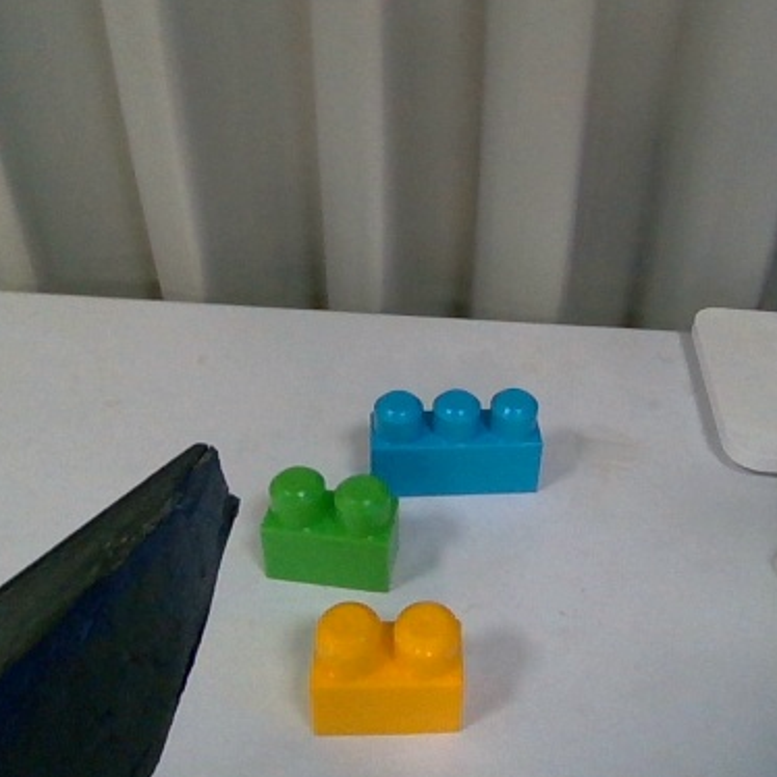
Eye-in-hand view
Judging by the photo, is the small orange-yellow two-stud plastic brick at (389, 678) left of the gripper fingertips or right of them?
Answer: left
quick check: gripper to the left of the blue block at (449, 449)?
Answer: no
If the gripper has to get away from the small orange-yellow two-stud plastic brick at (389, 678), which way should it move vertically in the image, down or up?
Answer: up
is the small orange-yellow two-stud plastic brick at (389, 678) down or up from the blue block at (449, 449) in the photo? one word answer
Answer: down
Does a 50 cm forward stroke of the gripper leave the fingertips short of the blue block at (449, 449)?
Answer: no
